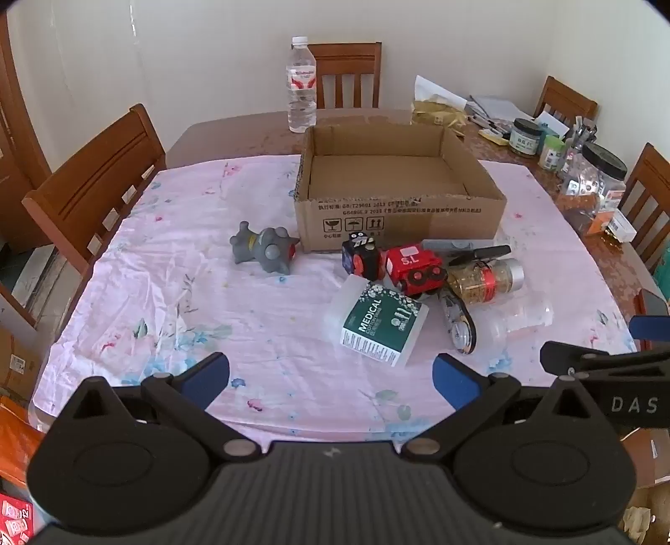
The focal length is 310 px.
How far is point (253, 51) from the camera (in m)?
1.055
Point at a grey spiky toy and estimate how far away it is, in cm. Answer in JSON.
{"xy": [273, 248], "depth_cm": 33.4}
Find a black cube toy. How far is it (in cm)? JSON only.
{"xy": [361, 258], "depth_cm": 30.4}
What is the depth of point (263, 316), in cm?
31.6
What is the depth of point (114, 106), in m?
1.112
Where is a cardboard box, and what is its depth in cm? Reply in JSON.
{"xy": [403, 184], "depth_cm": 45.3}
